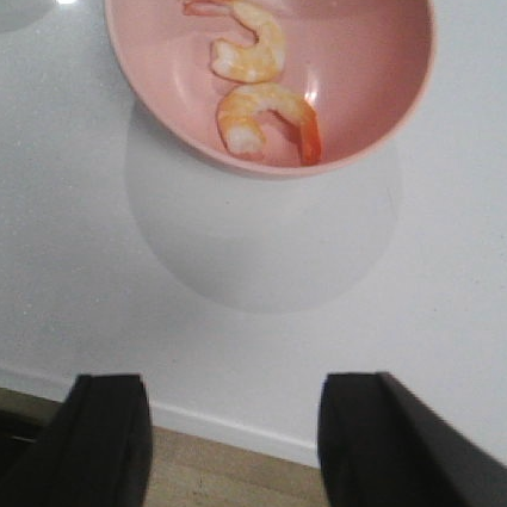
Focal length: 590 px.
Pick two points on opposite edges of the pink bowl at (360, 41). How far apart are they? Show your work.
Actual size ≈ 12.0 cm
Opposite edges: (129, 81), (425, 81)
Size in pixels = 425 − 129 = 296 px
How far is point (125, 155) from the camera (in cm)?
27.8
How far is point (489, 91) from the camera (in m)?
0.32
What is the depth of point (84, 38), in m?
0.28
